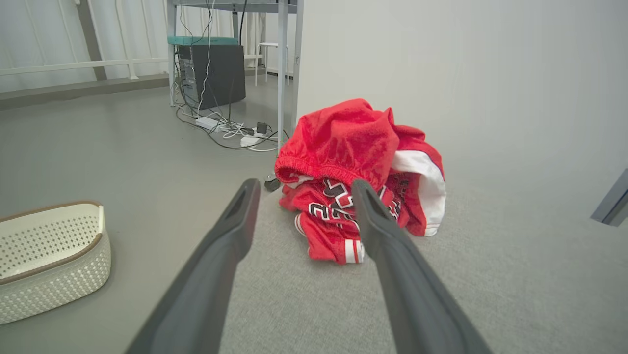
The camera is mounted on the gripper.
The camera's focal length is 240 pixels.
Between pixel column 67, row 220 and the dark computer case seen at column 211, row 73, the distance is 150.4 cm.
Between the dark computer case seen at column 211, row 73 and pixel column 283, row 290, the one lying at greater depth is the dark computer case seen at column 211, row 73.
The actual distance between pixel column 371, row 48 and pixel column 64, row 236 is close to 109.1 cm.
Seen from the camera, pixel column 67, row 220 lies at a depth of 66.8 cm.
The photo places pixel column 371, row 48 at a depth of 75.4 cm.
Relative to the camera, pixel column 545, row 186 sits at a depth of 62.5 cm.
